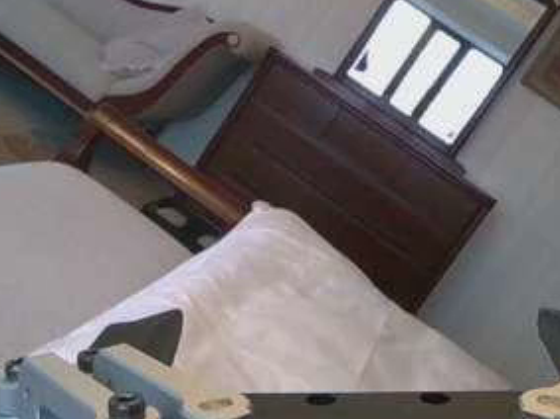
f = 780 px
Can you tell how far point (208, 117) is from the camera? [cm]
Maybe 381.7 cm.
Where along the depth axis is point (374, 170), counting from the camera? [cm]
It's 331.3 cm away.
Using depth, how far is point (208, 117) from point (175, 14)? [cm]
It comes to 51.9 cm.
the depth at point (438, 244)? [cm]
329.7 cm from the camera.
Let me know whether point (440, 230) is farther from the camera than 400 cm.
No.
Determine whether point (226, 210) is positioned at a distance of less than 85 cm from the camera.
No.
